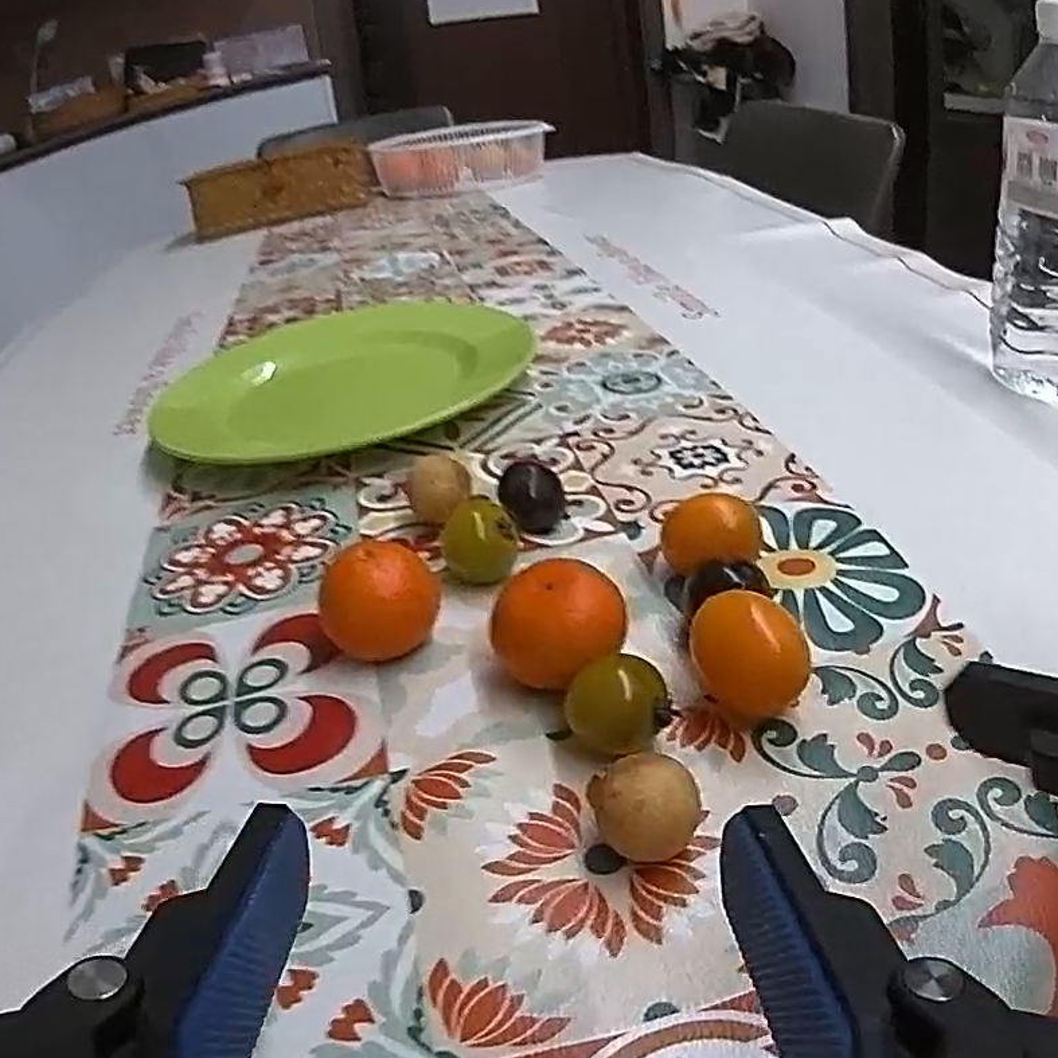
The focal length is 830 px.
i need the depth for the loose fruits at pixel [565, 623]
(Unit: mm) About 231 millimeters
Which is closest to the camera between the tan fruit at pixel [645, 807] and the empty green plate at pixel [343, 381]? The tan fruit
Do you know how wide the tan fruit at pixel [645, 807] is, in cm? About 2.5 centimeters
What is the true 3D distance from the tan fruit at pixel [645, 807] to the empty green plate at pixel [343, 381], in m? About 0.358 meters
